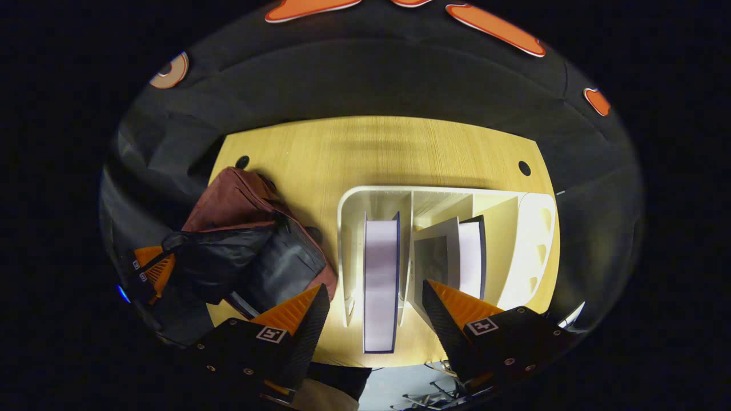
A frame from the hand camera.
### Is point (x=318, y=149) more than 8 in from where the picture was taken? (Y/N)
Y.

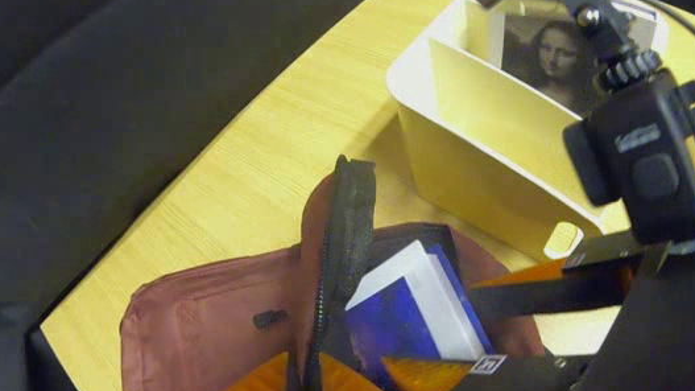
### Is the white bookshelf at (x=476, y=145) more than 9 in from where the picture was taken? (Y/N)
Y.

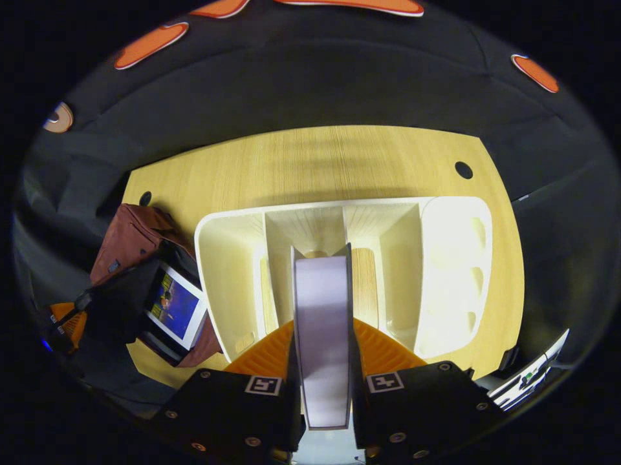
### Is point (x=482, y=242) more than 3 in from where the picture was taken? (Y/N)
Y.

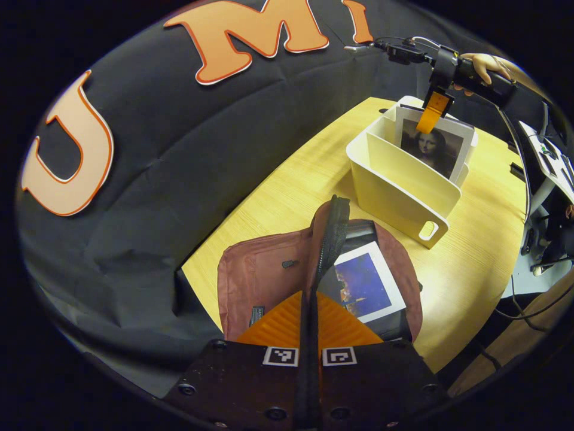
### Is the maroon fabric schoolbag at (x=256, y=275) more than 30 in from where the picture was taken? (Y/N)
N.

